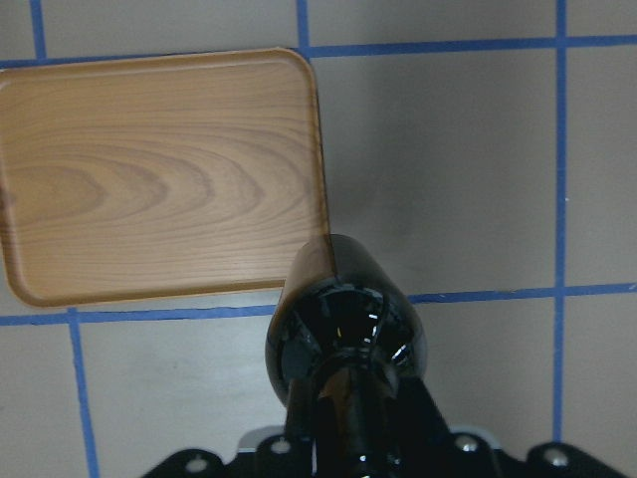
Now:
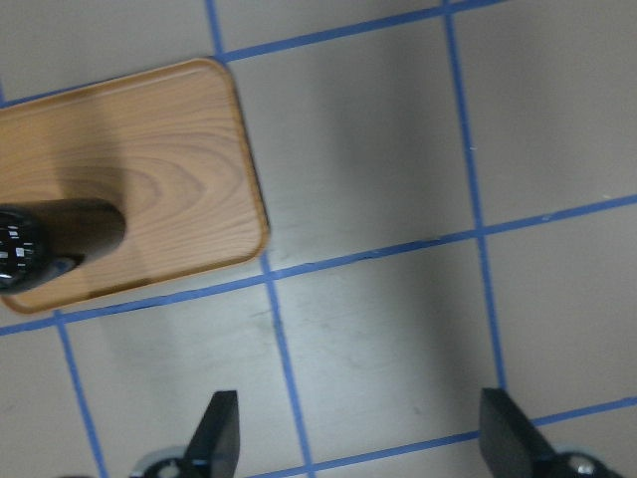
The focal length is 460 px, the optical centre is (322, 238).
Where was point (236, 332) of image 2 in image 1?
hidden
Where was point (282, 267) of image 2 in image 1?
hidden
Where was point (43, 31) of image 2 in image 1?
out of view
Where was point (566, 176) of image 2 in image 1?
out of view
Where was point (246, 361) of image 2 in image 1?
hidden
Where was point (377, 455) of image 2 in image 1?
out of view
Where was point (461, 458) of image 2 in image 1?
out of view
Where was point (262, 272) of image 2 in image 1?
hidden
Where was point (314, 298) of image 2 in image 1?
hidden
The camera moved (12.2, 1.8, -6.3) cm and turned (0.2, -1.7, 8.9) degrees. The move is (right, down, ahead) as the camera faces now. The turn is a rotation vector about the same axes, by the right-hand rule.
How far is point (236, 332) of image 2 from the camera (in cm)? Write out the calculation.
Match in image 1: hidden, so can't triangulate
Depth by eye ≈ 52.9 cm
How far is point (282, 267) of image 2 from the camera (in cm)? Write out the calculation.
Match in image 1: hidden, so can't triangulate
Depth by eye ≈ 52.1 cm
